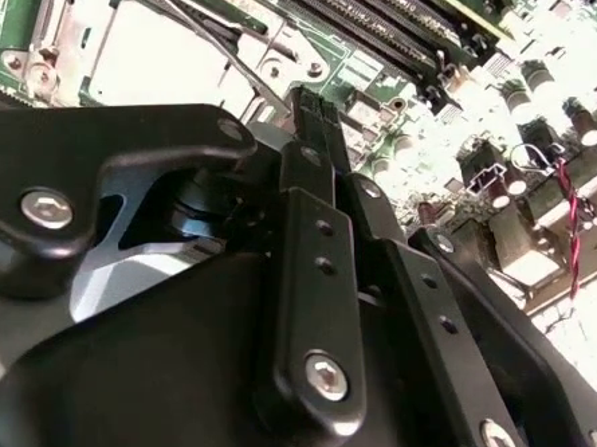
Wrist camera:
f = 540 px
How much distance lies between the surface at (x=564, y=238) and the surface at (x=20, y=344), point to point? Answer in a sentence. The vector from the surface at (x=564, y=238) to the surface at (x=20, y=344) has a length of 198 millimeters.
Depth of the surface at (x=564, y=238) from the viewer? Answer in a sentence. The surface at (x=564, y=238) lies at roughly 209 millimeters from the camera.
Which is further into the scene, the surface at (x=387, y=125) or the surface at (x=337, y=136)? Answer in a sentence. As for the surface at (x=387, y=125) and the surface at (x=337, y=136), the farther away is the surface at (x=387, y=125).
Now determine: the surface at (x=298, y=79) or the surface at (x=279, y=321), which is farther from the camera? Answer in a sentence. Between the surface at (x=298, y=79) and the surface at (x=279, y=321), the more distant from the lens is the surface at (x=298, y=79).
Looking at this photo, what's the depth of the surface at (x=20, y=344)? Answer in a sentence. Seen from the camera, the surface at (x=20, y=344) lies at a depth of 68 millimeters.
